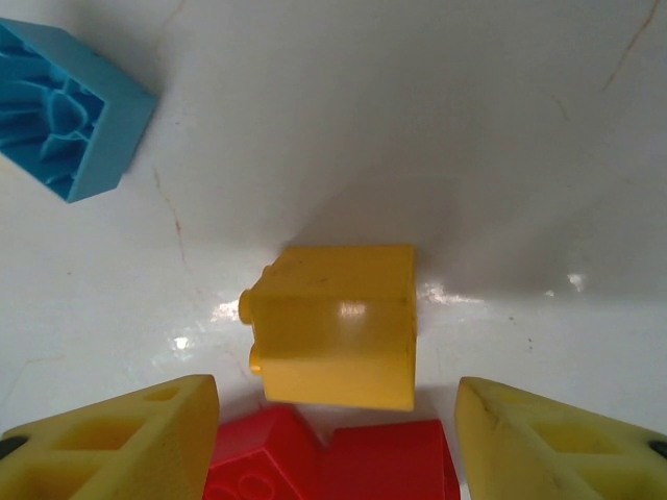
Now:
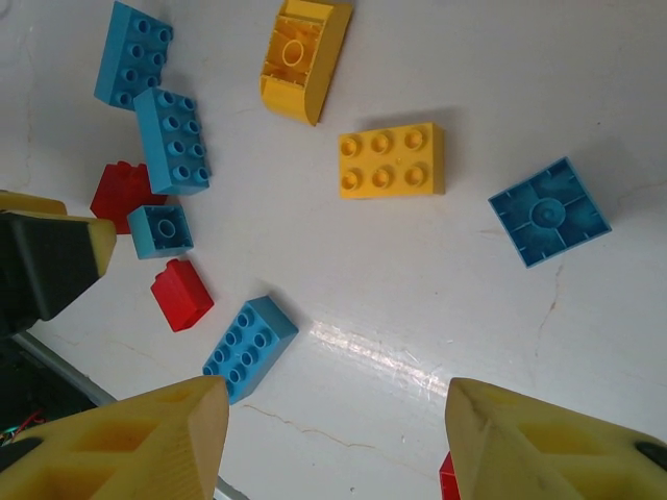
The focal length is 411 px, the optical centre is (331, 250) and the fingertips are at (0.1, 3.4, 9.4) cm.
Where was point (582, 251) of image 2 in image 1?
[161, 142]
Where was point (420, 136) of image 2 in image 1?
out of view
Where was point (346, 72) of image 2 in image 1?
out of view
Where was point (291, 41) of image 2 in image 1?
out of view
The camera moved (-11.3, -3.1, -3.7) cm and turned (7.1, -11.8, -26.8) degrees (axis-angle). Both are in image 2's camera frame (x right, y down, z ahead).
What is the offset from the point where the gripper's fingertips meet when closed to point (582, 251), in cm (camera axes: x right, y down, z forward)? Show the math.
Same point in image 1: (161, 142)
Lens distortion: small
Without the rotation = (161, 142) rotated by (-7.1, 11.8, 26.8) degrees = (304, 156)
Shift in x = 304 - 582 = -278 px
Pixels from centre = 304 - 331 = -27 px
Depth = (focal length * move right - pixels from centre * move ahead) / shift = (411 * (-11.3) - (-27) * (-3.7)) / (-278) = (-4644.3 - 99.9) / (-278) = -4744.2 / (-278) = 17.1 cm
Right of the camera = (x - centre x) * depth / focal length = (582 - 331) * 17.1 / 411 = 10.4 cm
Down from the camera = (y - centre y) * depth / focal length = (251 - 250) * 17.1 / 411 = 0.0 cm
Offset = (right, down, depth) - fingertips = (10.4, 0.0, 17.1) - (0.1, 3.4, 9.4) = (10.3, -3.4, 7.7) cm
Between the fingers? no
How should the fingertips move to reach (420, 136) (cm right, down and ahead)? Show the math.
Same point in image 1: out of view, so can't triangulate
Estimated depth ≈ 17.8 cm
Right of the camera = (x - centre x) * depth / focal length = (420 - 331) * 17.8 / 411 = 3.9 cm
Down from the camera = (y - centre y) * depth / focal length = (136 - 250) * 17.8 / 411 = -4.9 cm
Offset = (right, down, depth) - fingertips = (3.9, -4.9, 17.8) - (0.1, 3.4, 9.4) = (3.8, -8.3, 8.4) cm
Between the fingers? no
